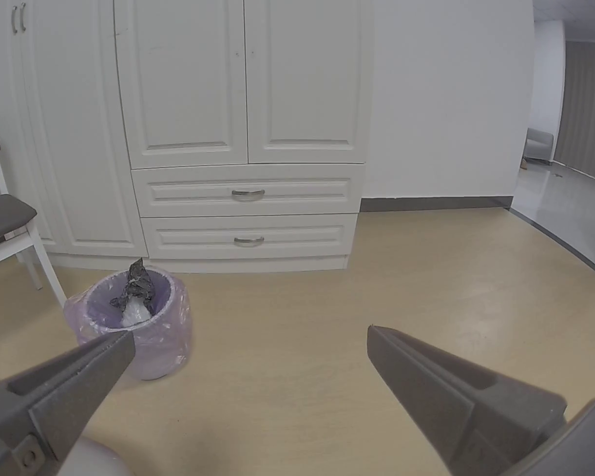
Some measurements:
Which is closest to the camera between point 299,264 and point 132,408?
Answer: point 132,408
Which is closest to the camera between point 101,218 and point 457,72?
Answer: point 101,218
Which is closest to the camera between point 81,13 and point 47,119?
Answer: point 81,13
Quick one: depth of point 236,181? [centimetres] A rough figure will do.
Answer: 79
